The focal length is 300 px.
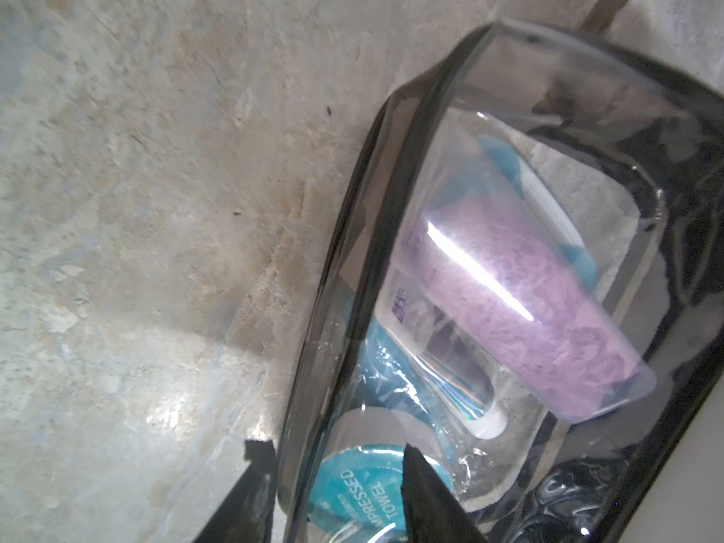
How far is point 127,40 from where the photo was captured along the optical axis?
0.083 meters

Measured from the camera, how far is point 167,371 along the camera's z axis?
0.105 meters

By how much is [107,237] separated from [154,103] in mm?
41

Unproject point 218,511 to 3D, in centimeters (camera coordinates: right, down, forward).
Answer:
(-3.2, 4.9, 6.3)

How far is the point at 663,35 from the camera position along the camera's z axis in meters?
0.143

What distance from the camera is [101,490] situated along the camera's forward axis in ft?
0.348

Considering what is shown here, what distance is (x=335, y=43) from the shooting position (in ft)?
0.330

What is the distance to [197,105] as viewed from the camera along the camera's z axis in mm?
91

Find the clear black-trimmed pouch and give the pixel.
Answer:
[533,281]

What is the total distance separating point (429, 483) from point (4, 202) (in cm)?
13.6

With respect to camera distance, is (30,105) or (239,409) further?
(239,409)

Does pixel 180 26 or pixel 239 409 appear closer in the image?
pixel 180 26

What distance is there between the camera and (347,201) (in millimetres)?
113

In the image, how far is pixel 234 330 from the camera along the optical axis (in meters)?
0.109

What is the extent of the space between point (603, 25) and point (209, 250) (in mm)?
174

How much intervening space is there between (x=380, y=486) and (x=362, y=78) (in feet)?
0.459

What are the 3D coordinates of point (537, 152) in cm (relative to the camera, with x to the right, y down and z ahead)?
(7.4, -4.7, 13.6)

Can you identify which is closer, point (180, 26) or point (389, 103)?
point (180, 26)
